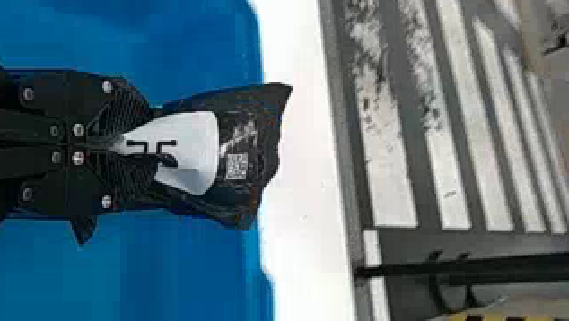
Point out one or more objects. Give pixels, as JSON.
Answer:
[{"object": "package", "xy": [237, 144]}]

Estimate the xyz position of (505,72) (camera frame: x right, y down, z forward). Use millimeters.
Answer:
(2501, -1004, 4405)

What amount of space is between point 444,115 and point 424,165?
0.628 m

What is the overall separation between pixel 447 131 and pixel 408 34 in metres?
0.732

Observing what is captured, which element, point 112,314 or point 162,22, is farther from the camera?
point 162,22

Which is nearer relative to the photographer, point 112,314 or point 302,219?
point 112,314

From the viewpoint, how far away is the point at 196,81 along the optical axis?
0.953 feet

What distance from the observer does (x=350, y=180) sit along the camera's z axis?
1767mm

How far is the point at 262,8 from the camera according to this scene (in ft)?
1.370

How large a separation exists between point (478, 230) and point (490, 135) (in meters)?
1.120

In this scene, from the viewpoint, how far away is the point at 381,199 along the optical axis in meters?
1.903

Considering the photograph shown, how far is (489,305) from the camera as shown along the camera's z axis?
7.606ft

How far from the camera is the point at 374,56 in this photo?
2232mm

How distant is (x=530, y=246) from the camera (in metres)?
3.417

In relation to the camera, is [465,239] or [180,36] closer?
[180,36]

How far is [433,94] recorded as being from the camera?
2.721 meters

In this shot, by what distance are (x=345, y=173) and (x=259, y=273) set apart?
60.46 inches

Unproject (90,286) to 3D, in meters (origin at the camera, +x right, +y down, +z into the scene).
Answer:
(-0.118, 0.077, 0.238)
